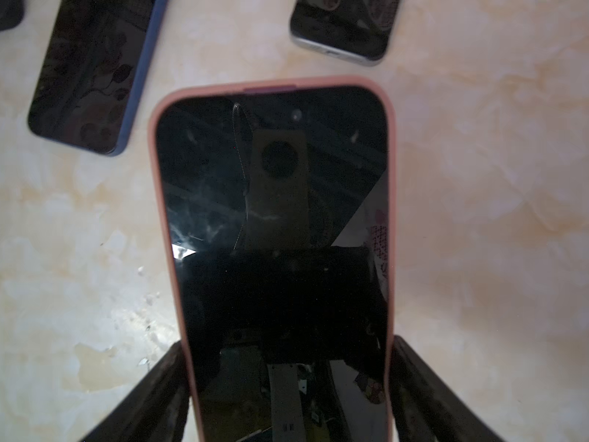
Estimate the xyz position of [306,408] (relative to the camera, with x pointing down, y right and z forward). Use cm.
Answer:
(5.9, 0.4, 8.6)

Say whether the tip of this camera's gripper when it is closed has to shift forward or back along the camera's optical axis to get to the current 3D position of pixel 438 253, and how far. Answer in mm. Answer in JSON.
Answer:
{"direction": "forward", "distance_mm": 71}

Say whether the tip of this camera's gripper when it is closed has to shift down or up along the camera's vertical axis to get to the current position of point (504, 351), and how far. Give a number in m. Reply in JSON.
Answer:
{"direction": "down", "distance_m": 0.031}

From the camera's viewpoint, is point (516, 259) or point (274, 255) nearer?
point (274, 255)

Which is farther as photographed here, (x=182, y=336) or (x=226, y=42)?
(x=226, y=42)

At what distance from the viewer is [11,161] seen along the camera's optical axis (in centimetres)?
17.3

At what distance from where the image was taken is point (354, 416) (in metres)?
0.089

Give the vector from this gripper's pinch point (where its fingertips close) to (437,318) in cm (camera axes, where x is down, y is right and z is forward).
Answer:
(1.3, 9.6, 7.0)

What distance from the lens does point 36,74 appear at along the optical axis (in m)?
0.174

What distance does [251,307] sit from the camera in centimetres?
8.1

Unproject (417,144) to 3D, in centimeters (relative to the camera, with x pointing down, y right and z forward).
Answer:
(-5.0, 8.4, 17.0)

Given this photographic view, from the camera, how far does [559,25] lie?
0.171 meters

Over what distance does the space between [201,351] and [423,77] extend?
20.1cm

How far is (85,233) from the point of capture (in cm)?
17.1

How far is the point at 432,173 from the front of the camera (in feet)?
0.555

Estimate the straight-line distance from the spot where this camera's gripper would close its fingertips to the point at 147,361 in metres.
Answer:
0.127

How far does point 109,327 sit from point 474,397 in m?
0.244

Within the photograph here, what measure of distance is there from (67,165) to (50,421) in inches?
6.46

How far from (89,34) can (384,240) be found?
9.21 inches

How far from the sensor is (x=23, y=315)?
17.0cm

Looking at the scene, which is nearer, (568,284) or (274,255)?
(274,255)

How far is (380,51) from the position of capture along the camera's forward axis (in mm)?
165

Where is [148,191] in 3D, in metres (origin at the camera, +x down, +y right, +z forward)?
(-0.020, -0.103, 0.171)

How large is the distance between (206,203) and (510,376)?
0.211 metres

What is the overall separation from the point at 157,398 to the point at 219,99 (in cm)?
8.1
